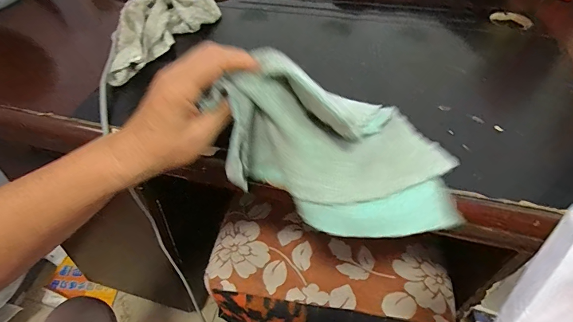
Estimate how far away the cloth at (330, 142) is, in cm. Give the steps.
Edges: (204, 97), (462, 223)
Real size ≈ 23.7 cm
Apparent size = √((462 − 204)² + (223 − 97)²) = 287 px
Focal length ≈ 360 px
Distance from the camera = focal length × real size / apparent size = 360 × 23.7 / 287 = 29.7 cm
